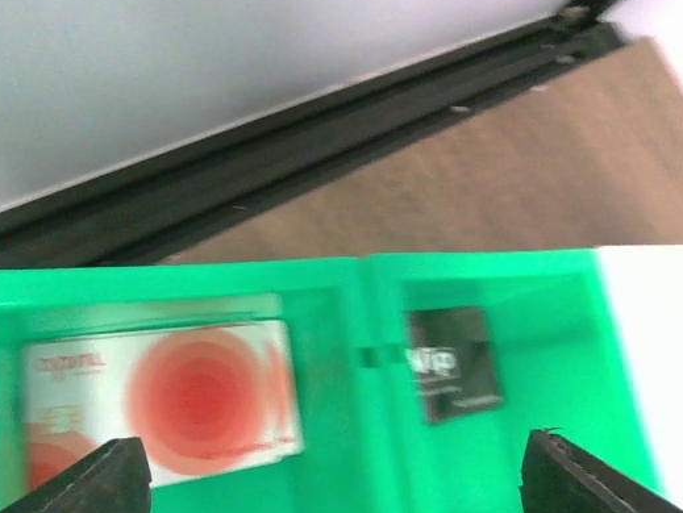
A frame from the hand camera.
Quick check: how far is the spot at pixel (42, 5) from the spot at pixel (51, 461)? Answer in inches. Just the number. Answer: 5.8
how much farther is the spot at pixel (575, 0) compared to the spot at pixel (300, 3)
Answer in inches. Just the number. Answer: 9.7
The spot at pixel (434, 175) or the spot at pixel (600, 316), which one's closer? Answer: spot at pixel (600, 316)
